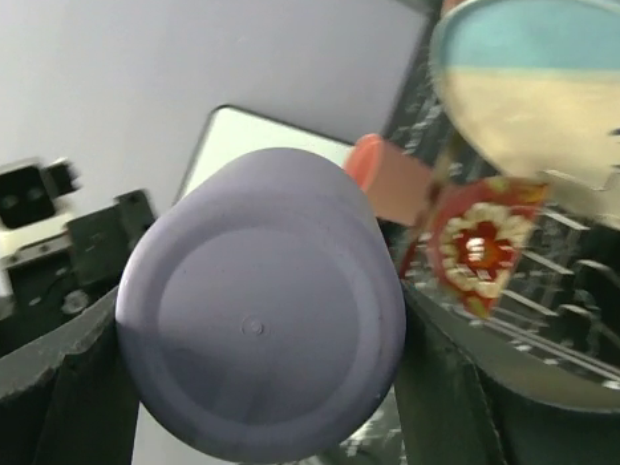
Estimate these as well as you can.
[request] Out of pixel [49, 211] and pixel [76, 348], which is closer in?
[reply] pixel [76, 348]
[request] Out of pixel [222, 291] and pixel [491, 393], which is closer in?
[reply] pixel [491, 393]
[request] Out of pixel [60, 358] and pixel [248, 449], which is closer in?
[reply] pixel [60, 358]
